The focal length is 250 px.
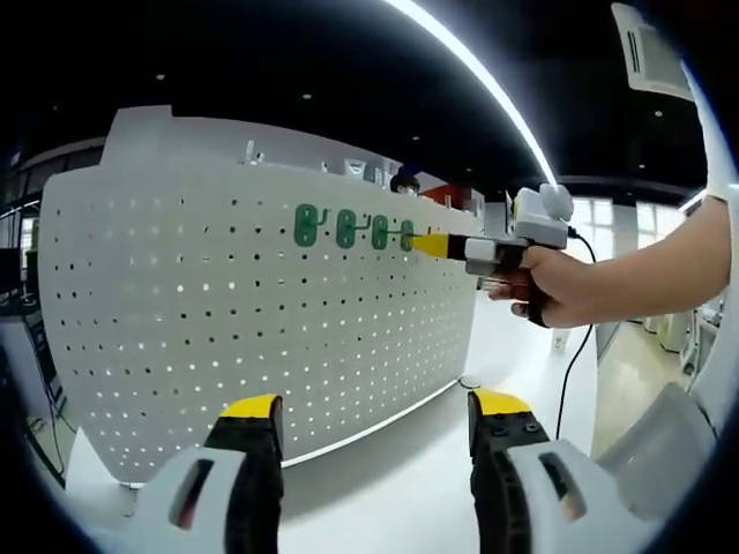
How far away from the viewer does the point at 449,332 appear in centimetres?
46.1

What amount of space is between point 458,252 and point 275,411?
223mm

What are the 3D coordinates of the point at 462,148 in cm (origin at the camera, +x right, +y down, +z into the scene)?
(138.3, -209.5, 321.4)

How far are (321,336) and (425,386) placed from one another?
26.7 cm

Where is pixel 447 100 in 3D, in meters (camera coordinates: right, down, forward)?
(0.851, -2.097, 2.150)

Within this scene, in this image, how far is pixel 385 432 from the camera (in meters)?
0.36

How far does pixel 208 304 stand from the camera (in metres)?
0.19

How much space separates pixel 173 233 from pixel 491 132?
374.7 cm

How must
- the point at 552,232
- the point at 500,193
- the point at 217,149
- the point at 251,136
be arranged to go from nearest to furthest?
the point at 552,232
the point at 217,149
the point at 251,136
the point at 500,193

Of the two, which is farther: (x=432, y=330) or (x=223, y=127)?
(x=223, y=127)

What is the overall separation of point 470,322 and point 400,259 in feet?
0.93

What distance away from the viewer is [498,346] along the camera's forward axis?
73.4 cm

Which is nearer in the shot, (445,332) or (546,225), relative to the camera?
(546,225)

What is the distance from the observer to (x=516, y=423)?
0.232 feet

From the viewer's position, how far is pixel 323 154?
2846 millimetres

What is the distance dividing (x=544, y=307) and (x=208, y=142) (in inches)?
119.15

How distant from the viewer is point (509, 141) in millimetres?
2812

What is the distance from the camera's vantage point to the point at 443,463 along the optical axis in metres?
0.28

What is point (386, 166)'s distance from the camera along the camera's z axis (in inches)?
110.15

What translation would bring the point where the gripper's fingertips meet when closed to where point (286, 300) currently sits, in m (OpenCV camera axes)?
(-0.087, -0.032, 0.117)

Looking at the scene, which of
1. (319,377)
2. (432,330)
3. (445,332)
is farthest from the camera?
(445,332)

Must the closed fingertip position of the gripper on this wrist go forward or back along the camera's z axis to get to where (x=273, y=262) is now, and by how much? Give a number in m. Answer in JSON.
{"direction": "forward", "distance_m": 0.103}

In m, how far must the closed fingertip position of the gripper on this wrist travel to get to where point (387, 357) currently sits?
0.24

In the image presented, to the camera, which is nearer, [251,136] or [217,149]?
[217,149]

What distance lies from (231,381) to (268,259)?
13.4 centimetres

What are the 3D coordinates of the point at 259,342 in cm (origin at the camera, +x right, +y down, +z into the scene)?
(-11.7, 6.1, 22.6)

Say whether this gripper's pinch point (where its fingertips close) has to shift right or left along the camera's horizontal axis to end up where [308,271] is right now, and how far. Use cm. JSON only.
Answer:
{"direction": "left", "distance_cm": 6.6}
